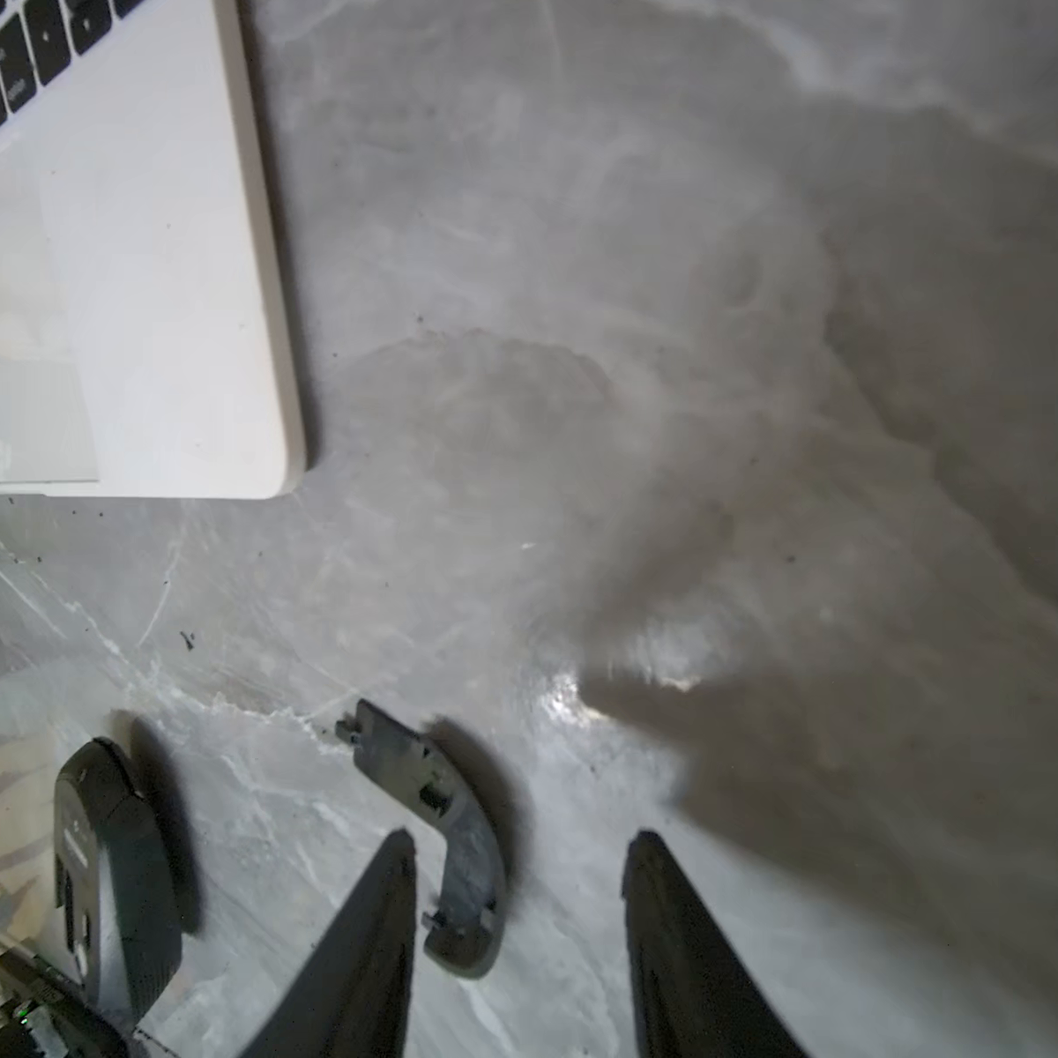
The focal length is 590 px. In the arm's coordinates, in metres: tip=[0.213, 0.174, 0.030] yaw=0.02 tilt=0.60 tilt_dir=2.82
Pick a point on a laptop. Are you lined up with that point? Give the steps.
Laptop: pixel (22, 148)
Where the gripper would land if lowered straight down: (584, 782)
Error right in the image ≈ -0.164 m
Error up in the image ≈ 0.120 m
Image right, in the arm's axes = (cos(yaw), sin(yaw)) = (cos(0.02), sin(0.02)) = (1.000, 0.020)
Image up, in the arm's axes = (-sin(yaw), cos(yaw)) = (-0.020, 1.000)
Move = error right * image right + error up * image up = -0.164 * (1.000, 0.020) + 0.120 * (-0.020, 1.000) = (-0.166, 0.117) m
Goal = tip + move = (0.213, 0.174) + (-0.166, 0.117) = (0.047, 0.291) m
Length of the move = sqrt((-0.166)^2 + 0.117^2) = 0.203 m
Lined up (within 0.02 m)? 0.203 >= 0.02, so no
